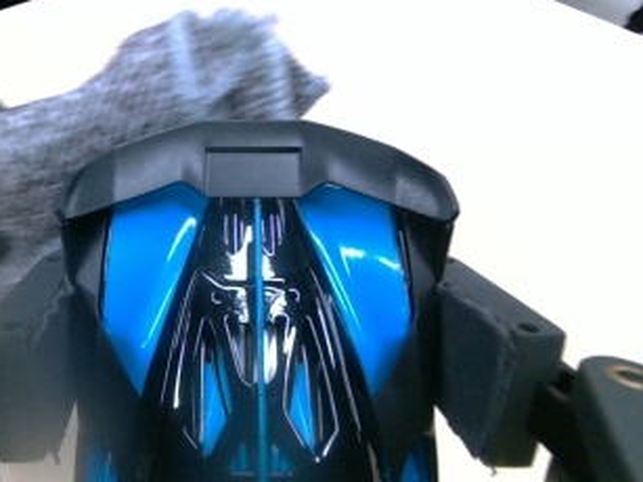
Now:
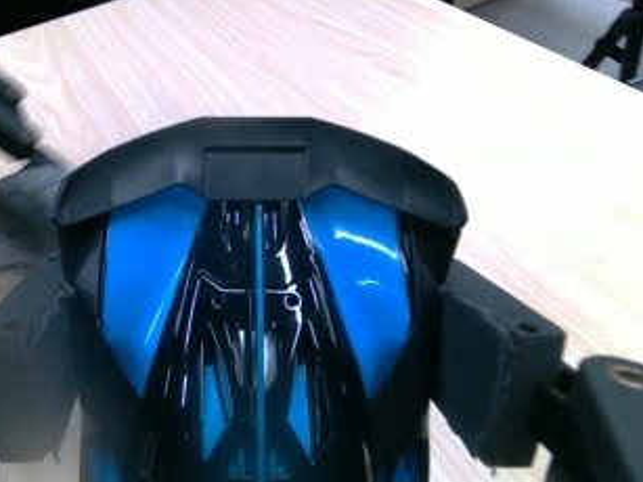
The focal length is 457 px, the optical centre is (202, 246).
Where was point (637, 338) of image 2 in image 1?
out of view
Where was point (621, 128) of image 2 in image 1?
out of view
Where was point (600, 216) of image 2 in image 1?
out of view
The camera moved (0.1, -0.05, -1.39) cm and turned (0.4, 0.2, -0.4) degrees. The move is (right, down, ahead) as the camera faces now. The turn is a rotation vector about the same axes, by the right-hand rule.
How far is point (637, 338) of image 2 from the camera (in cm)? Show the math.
Match in image 1: out of view, so can't triangulate
Estimated depth ≈ 20.3 cm
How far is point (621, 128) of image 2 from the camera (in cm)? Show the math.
Match in image 1: out of view, so can't triangulate
Estimated depth ≈ 28.8 cm
